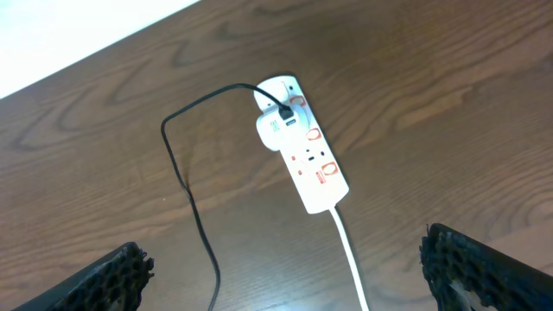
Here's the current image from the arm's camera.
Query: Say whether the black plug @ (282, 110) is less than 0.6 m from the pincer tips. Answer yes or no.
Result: Yes
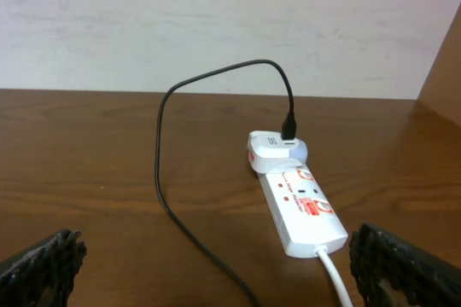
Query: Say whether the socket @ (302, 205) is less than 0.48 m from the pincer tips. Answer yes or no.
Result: Yes
